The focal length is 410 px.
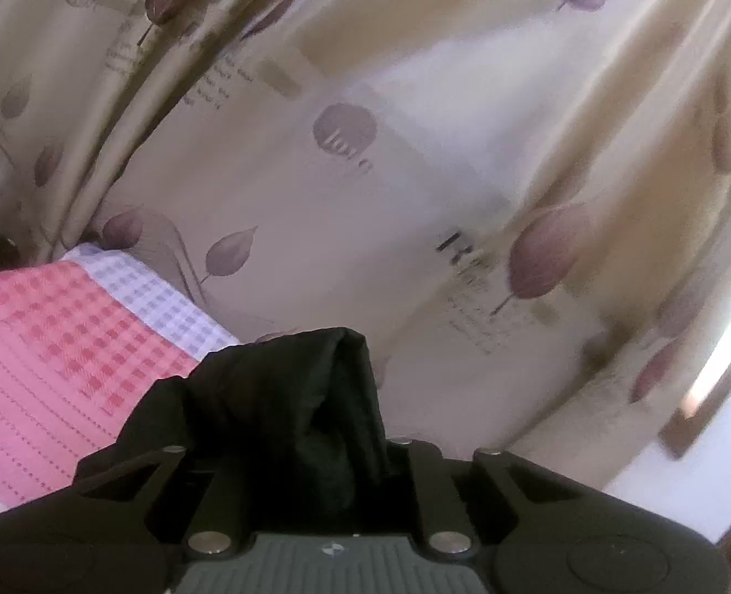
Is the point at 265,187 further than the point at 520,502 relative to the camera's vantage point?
Yes

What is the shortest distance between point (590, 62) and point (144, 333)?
0.679 m

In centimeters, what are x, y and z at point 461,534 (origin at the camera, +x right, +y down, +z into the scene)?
(1.7, 4.0, 6.0)

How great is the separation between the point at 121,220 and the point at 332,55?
0.354 m

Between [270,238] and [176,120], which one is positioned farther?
[270,238]

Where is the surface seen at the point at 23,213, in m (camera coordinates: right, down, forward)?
(-0.592, -0.164, 0.526)

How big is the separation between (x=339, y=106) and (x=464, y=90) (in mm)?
164

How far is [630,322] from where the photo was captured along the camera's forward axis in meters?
0.495

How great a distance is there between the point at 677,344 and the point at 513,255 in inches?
11.76

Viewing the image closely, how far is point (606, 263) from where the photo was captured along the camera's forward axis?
483 mm

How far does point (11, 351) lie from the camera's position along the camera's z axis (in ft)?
0.771

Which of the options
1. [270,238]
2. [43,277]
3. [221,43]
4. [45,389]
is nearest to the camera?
[45,389]

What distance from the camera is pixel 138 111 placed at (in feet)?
1.386

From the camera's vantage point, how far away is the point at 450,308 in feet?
1.599

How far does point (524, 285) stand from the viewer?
1.536 ft

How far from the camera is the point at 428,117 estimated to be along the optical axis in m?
0.488

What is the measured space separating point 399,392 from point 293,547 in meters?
0.489

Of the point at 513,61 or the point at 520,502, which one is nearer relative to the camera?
the point at 520,502

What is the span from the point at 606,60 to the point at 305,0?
41.7cm

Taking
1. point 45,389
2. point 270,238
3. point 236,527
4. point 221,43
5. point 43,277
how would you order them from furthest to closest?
point 270,238 > point 221,43 > point 43,277 > point 45,389 > point 236,527

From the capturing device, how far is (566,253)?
1.488 ft

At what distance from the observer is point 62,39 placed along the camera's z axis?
0.445 meters

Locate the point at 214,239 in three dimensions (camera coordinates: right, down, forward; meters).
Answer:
(-0.204, -0.081, 0.529)
